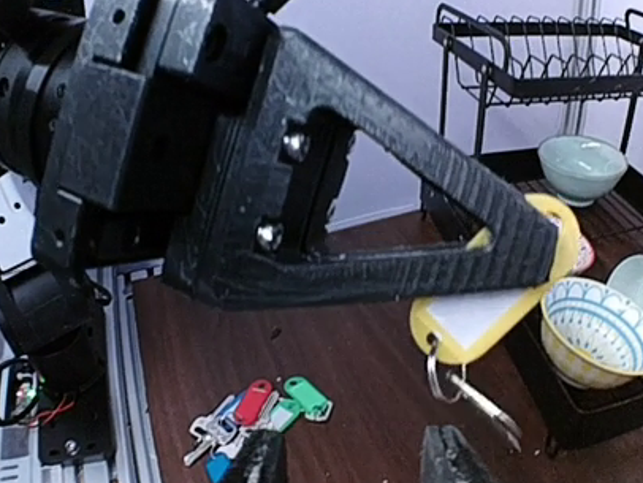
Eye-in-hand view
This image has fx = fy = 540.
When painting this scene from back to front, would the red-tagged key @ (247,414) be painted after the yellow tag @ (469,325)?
no
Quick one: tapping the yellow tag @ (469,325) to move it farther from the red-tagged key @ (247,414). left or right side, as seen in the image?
left
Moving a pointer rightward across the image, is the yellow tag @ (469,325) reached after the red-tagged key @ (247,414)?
yes
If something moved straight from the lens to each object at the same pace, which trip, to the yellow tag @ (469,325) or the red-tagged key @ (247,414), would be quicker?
the yellow tag
